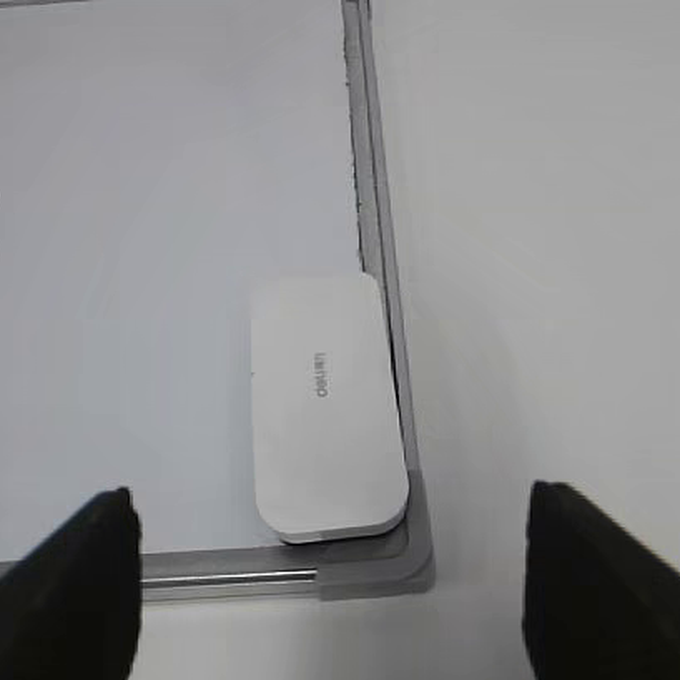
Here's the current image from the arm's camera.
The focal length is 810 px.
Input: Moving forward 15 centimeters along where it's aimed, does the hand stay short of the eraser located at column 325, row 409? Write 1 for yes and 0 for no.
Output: 1
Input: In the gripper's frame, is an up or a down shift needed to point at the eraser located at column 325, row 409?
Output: down
